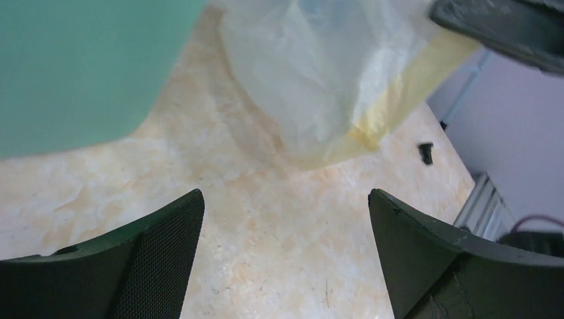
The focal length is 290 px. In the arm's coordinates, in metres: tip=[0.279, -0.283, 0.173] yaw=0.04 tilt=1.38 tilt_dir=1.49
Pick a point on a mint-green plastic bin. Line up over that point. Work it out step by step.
Mint-green plastic bin: at (90, 51)
Where the gripper would land: (199, 245)
Offset right in the picture ≈ -0.106 m
Offset up in the picture ≈ 0.063 m
Picture right, in the arm's axes = (cos(yaw), sin(yaw)) = (cos(0.04), sin(0.04)) = (0.999, 0.040)
Picture up, in the arm's axes = (-sin(yaw), cos(yaw)) = (-0.040, 0.999)
Move = offset right × picture right + offset up × picture up = -0.106 × (0.999, 0.040) + 0.063 × (-0.040, 0.999) = (-0.108, 0.059) m
Goal = tip + move = (0.279, -0.283) + (-0.108, 0.059) = (0.171, -0.224) m
Length of the move = √((-0.108)² + 0.059²) = 0.123 m
Lined up before the move (within 0.02 m)? 0.123 ≥ 0.02, so no
